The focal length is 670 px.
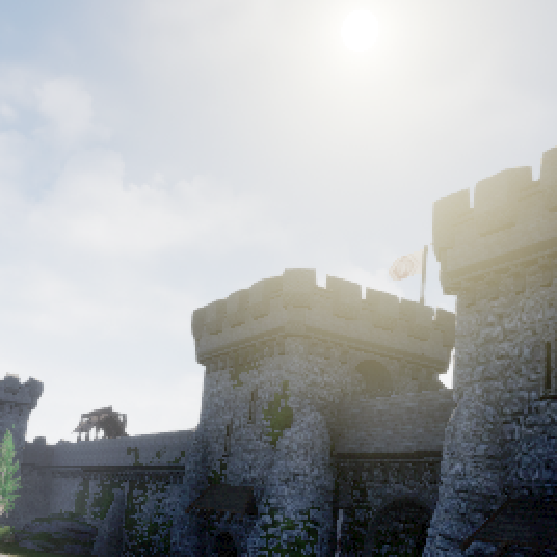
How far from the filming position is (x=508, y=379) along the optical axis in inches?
837

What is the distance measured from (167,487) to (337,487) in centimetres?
2037

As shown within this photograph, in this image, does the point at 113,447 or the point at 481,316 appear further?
the point at 113,447

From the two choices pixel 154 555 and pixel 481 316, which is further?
pixel 154 555

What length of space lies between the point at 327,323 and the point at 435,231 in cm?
980

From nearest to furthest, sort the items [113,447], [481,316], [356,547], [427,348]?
[481,316], [356,547], [427,348], [113,447]

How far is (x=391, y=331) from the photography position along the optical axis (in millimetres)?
35184

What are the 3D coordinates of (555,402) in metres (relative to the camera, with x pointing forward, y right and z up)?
(19.57, 8.20, -3.78)

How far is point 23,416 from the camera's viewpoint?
72.1 m

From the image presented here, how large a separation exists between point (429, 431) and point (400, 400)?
235 cm

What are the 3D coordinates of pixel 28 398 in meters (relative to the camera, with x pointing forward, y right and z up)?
(72.50, -28.11, -13.73)

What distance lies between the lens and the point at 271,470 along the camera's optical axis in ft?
101

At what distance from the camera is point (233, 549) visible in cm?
3372

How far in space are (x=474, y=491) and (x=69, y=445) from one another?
2290 inches

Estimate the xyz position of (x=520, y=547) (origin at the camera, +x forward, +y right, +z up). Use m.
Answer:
(19.01, 7.24, -8.11)

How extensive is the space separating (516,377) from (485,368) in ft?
4.30

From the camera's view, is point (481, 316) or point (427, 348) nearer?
point (481, 316)

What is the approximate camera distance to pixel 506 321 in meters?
22.0

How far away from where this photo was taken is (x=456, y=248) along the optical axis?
953 inches

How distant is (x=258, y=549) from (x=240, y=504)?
2919 mm

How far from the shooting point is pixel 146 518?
162 feet

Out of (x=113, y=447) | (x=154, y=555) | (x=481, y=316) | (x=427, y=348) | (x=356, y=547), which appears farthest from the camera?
(x=113, y=447)

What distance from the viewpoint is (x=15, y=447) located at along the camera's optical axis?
7079 centimetres
